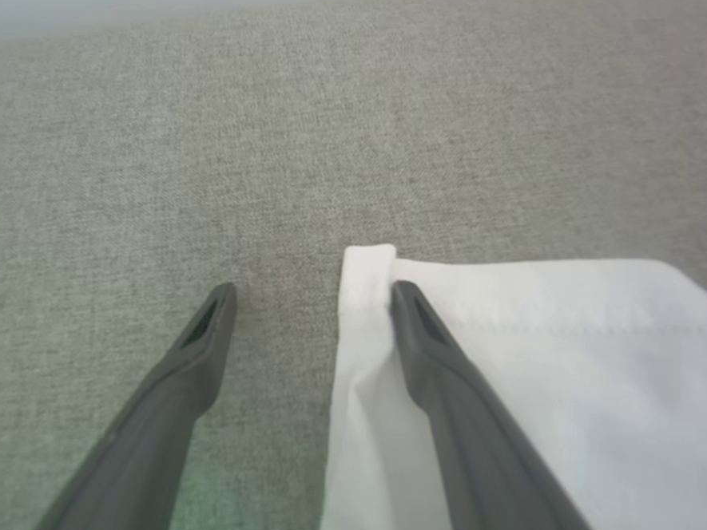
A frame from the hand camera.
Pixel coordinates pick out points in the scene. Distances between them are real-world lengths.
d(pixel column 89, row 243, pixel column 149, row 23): 90 millimeters
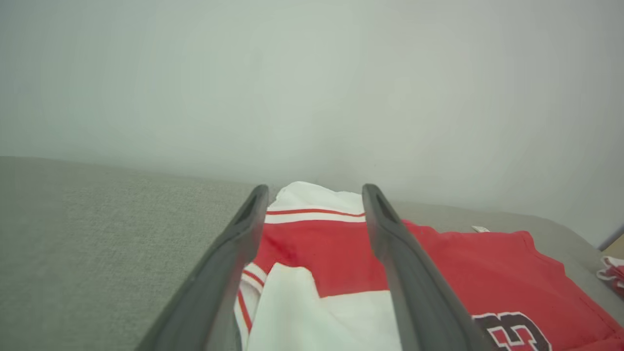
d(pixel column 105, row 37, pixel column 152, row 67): 66 millimeters
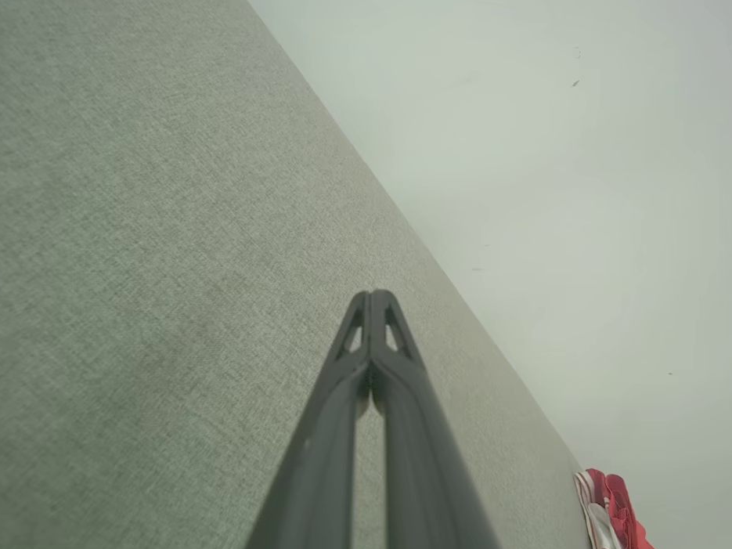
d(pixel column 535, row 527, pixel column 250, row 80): 464 millimeters
